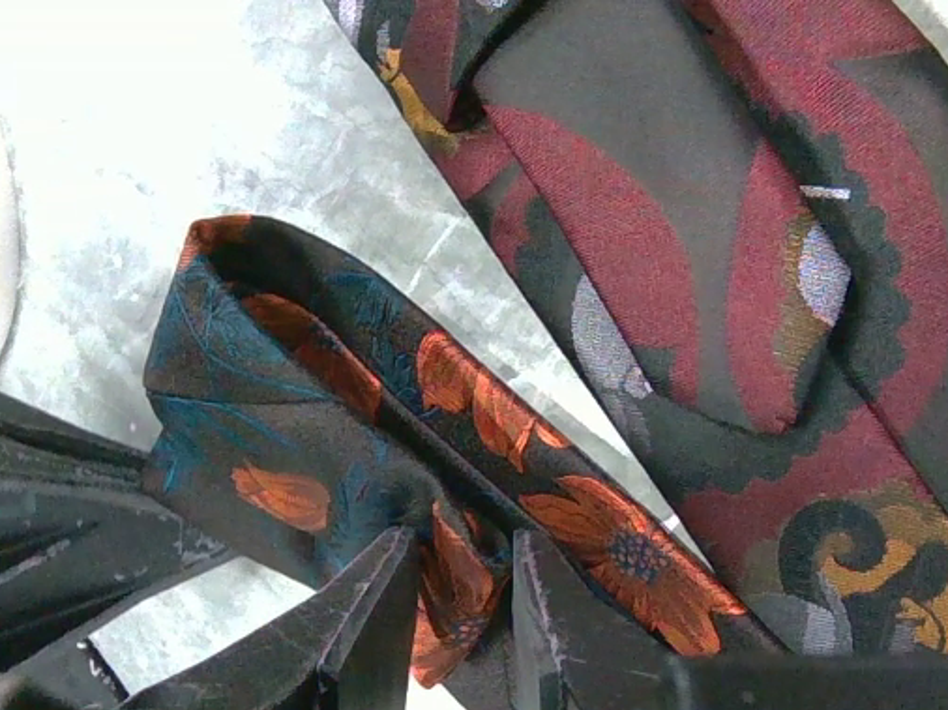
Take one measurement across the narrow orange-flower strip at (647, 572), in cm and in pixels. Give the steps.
True span ≈ 3.4 cm
Edge pixels: (568, 496), (718, 640)
Span in pixels = √((718 - 568)² + (640 - 496)²) = 208 px
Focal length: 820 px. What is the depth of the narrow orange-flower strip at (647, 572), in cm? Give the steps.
Distance from the camera = focal length × true span / span in pixels = 820 × 3.4 / 208 = 13.4 cm
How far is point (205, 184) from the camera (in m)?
0.187
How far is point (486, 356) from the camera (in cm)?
15.3
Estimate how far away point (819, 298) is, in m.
0.109
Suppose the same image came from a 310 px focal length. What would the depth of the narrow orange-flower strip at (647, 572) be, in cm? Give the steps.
Distance from the camera = focal length × true span / span in pixels = 310 × 3.4 / 208 = 5.1 cm
